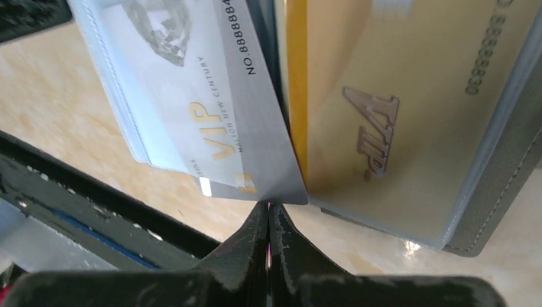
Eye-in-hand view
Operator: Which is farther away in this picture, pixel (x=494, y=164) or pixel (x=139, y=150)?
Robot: pixel (x=139, y=150)
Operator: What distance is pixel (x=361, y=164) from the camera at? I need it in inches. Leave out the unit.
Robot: 4.2
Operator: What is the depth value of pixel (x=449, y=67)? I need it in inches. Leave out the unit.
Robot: 3.0
